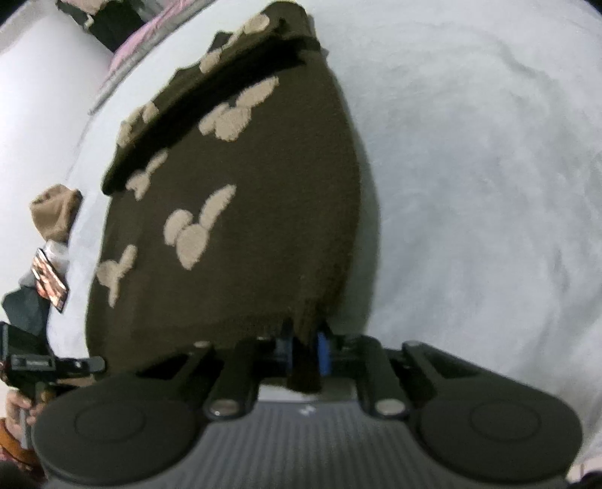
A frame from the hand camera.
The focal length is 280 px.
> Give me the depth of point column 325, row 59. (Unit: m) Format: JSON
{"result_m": 0.23}
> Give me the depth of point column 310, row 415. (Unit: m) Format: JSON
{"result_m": 0.05}
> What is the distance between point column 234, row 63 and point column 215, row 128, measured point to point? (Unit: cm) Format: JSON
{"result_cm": 8}
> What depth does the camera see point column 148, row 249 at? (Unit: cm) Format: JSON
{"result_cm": 27}
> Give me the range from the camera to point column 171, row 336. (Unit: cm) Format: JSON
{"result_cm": 20}
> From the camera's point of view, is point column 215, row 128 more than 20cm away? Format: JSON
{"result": true}
